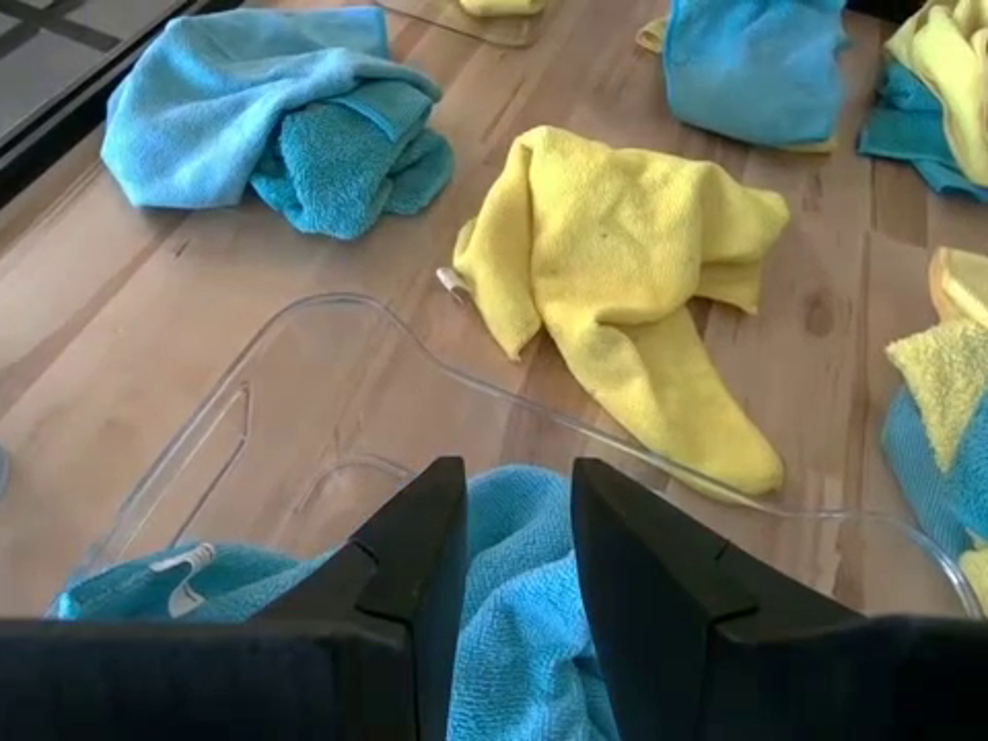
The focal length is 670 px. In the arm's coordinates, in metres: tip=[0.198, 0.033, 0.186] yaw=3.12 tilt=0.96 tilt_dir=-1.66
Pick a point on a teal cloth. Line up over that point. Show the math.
Teal cloth: pixel (527, 680)
Where the gripper would land: (447, 700)
Offset right in the image ~ 0.026 m
Offset up in the image ~ 0.000 m
Image right, in the arm's axes = (cos(yaw), sin(yaw)) = (cos(3.12), sin(3.12)) = (-1.000, 0.022)
Image up, in the arm's axes = (-sin(yaw), cos(yaw)) = (-0.022, -1.000)
Move = offset right * image right + offset up * image up = 0.026 * (-1.000, 0.022) + 0.000 * (-0.022, -1.000) = (-0.026, 0.001) m
Goal = tip + move = (0.198, 0.033) + (-0.026, 0.001) = (0.172, 0.034) m
Length of the move = sqrt((-0.026)**2 + 0.001**2) = 0.026 m
Lined up before moving (within 0.02 m)? 0.026 >= 0.02, so no
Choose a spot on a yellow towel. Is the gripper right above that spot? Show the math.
Yellow towel: pixel (614, 233)
Where the gripper would land: (447, 700)
Offset right in the image ~ 0.089 m
Offset up in the image ~ 0.239 m
Image right, in the arm's axes = (cos(yaw), sin(yaw)) = (cos(3.12), sin(3.12)) = (-1.000, 0.022)
Image up, in the arm's axes = (-sin(yaw), cos(yaw)) = (-0.022, -1.000)
Move = offset right * image right + offset up * image up = 0.089 * (-1.000, 0.022) + 0.239 * (-0.022, -1.000) = (-0.094, -0.237) m
Goal = tip + move = (0.198, 0.033) + (-0.094, -0.237) = (0.104, -0.204) m
Length of the move = sqrt((-0.094)**2 + (-0.237)**2) = 0.255 m
Lined up (within 0.02 m)? 0.255 >= 0.02, so no
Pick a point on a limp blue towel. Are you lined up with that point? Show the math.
Limp blue towel: pixel (252, 81)
Where the gripper would land: (447, 700)
Offset right in the image ~ -0.128 m
Offset up in the image ~ 0.327 m
Image right, in the arm's axes = (cos(yaw), sin(yaw)) = (cos(3.12), sin(3.12)) = (-1.000, 0.022)
Image up, in the arm's axes = (-sin(yaw), cos(yaw)) = (-0.022, -1.000)
Move = offset right * image right + offset up * image up = -0.128 * (-1.000, 0.022) + 0.327 * (-0.022, -1.000) = (0.121, -0.330) m
Goal = tip + move = (0.198, 0.033) + (0.121, -0.330) = (0.319, -0.297) m
Length of the move = sqrt(0.121**2 + (-0.330)**2) = 0.351 m
Lined up (within 0.02 m)? 0.351 >= 0.02, so no
